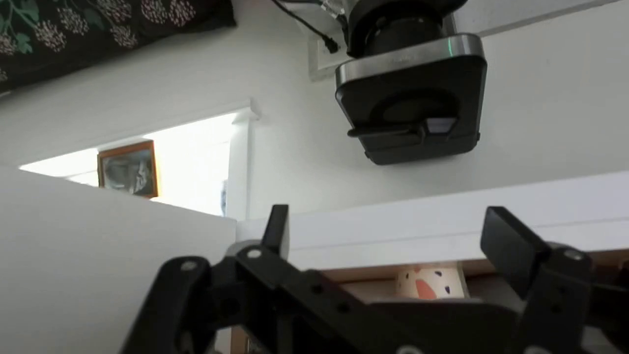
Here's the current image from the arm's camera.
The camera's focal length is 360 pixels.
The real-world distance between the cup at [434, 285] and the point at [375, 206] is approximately 9 centimetres.
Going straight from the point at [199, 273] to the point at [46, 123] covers 133 centimetres.
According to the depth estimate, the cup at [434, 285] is 30 centimetres from the camera.
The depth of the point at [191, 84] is 93 centimetres.
